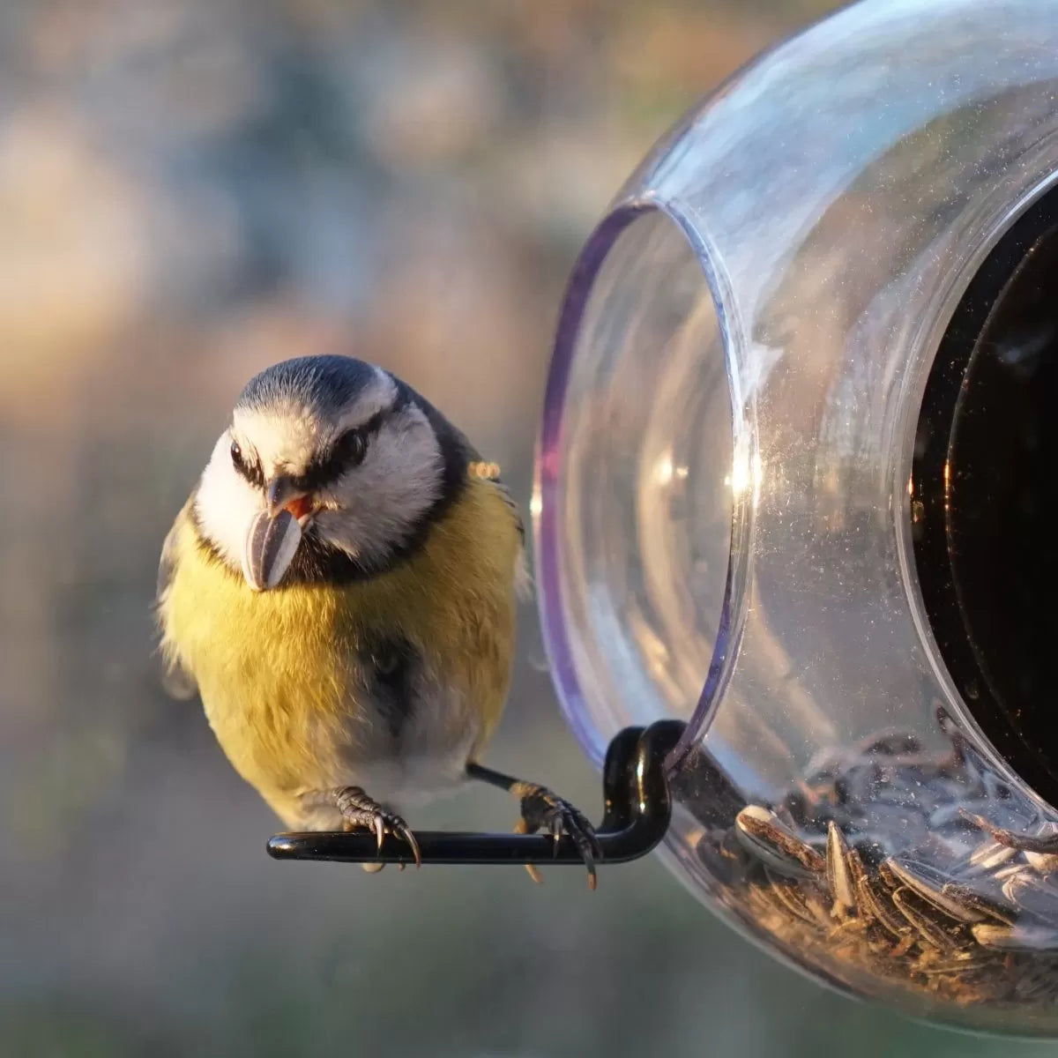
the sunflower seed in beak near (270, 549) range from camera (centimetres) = 30
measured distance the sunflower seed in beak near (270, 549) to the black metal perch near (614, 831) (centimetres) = 6
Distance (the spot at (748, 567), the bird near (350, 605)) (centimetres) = 6
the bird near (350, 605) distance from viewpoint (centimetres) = 31
